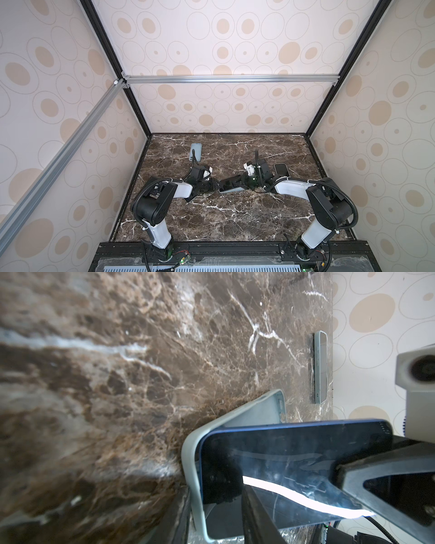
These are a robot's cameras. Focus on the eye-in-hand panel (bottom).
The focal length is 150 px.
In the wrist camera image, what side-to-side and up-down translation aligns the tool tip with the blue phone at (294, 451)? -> Right by 5.4 centimeters / up by 1.6 centimeters
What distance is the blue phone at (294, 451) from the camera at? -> About 10.4 centimeters
